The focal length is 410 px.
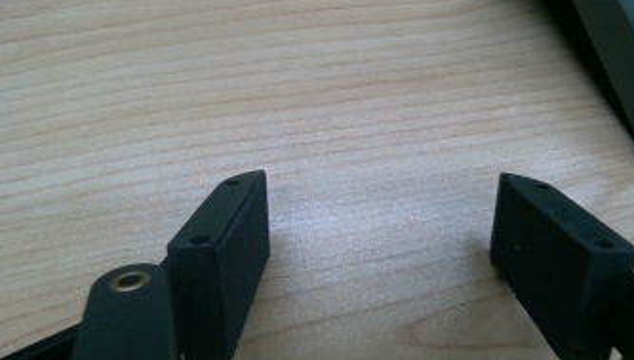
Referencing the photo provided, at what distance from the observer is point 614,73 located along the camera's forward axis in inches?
4.72

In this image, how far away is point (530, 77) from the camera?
0.444 ft

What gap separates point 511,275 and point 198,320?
0.204ft

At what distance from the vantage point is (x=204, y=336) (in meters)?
0.068

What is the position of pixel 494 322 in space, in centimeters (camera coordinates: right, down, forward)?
(4.3, 3.5, 9.8)

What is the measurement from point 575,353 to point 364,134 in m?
0.080

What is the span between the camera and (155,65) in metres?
0.146

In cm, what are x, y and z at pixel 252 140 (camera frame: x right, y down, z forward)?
(-2.0, -1.2, 12.8)

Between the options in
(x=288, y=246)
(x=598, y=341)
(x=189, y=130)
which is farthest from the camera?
(x=189, y=130)

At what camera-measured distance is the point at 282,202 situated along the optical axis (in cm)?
11.7

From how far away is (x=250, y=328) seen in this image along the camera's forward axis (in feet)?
0.333

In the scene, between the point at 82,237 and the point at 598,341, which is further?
the point at 82,237

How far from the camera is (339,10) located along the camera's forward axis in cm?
15.6

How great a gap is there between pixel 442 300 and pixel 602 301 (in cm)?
4.3

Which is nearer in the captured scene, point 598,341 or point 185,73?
point 598,341

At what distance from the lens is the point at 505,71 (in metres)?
0.137

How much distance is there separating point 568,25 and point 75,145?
6.88 inches

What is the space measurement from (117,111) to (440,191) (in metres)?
0.105

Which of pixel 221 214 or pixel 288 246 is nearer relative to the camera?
pixel 221 214

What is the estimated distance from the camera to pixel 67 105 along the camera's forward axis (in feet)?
0.457

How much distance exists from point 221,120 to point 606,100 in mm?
125

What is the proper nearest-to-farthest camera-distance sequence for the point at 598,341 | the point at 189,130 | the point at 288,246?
the point at 598,341
the point at 288,246
the point at 189,130

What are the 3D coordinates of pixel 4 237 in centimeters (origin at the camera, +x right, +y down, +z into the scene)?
(-8.4, 1.6, 11.7)
